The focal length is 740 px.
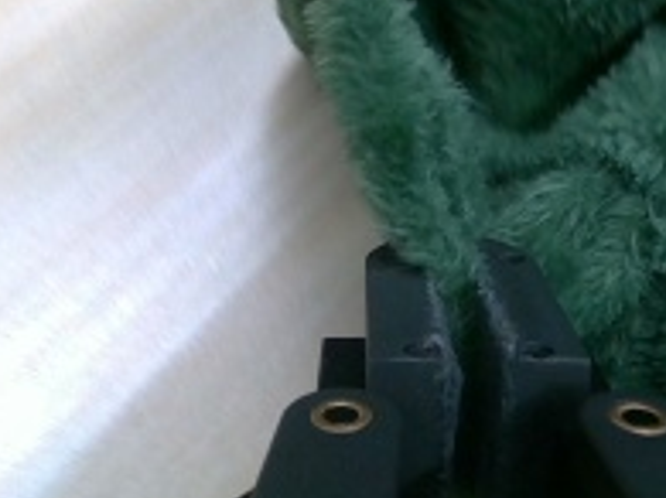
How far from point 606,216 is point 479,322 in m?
0.024

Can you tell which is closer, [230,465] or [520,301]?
[520,301]

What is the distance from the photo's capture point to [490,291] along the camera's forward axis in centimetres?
8.6

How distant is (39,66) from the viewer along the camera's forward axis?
0.470 feet

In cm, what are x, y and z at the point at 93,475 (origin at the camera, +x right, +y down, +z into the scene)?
(-3.7, 3.6, 11.8)

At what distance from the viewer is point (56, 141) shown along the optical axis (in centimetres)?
13.8

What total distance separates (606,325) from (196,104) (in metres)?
0.088

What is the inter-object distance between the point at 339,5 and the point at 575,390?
52 mm

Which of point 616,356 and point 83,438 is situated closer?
point 616,356

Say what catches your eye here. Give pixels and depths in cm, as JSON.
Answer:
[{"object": "hood", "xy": [408, 165], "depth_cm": 9.0}]

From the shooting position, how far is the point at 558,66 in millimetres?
111

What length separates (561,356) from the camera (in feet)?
0.245

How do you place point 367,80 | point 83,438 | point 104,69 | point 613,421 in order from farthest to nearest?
point 104,69
point 83,438
point 367,80
point 613,421

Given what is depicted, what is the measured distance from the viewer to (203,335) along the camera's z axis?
12.8 cm

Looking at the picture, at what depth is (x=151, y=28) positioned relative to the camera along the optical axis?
0.149 metres

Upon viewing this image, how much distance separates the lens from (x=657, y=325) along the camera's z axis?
0.093 metres

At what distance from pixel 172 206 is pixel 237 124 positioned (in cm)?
2.1

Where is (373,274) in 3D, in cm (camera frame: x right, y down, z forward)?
(0.5, 0.3, 9.1)
